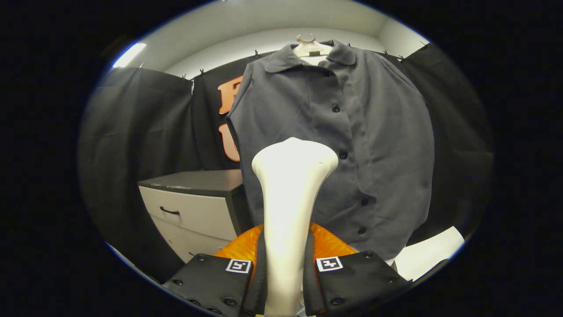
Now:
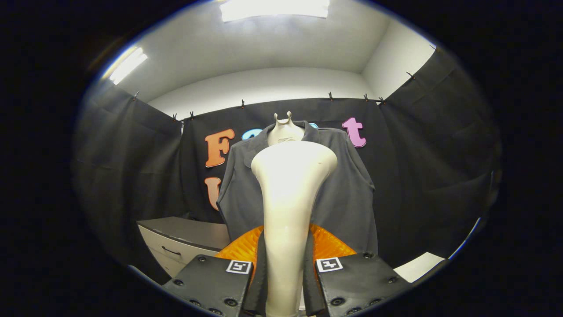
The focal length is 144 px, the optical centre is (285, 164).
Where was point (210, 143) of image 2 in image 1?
[223, 91]
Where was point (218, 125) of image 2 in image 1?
[231, 74]
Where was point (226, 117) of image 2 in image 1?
[239, 67]
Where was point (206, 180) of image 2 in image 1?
[221, 128]
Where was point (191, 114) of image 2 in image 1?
[202, 71]
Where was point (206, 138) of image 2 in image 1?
[219, 87]
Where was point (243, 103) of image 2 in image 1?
[257, 52]
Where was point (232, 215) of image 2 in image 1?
[246, 130]
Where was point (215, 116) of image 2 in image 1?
[228, 67]
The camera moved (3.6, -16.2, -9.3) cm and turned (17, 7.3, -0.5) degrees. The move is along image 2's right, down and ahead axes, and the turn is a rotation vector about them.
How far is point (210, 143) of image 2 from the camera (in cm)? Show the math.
Same point in image 1: (223, 91)
Lens distortion: too large to triangulate
Estimated depth ≈ 110.2 cm
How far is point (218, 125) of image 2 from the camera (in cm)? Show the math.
Same point in image 1: (231, 74)
Lens distortion: too large to triangulate
Estimated depth ≈ 114.2 cm
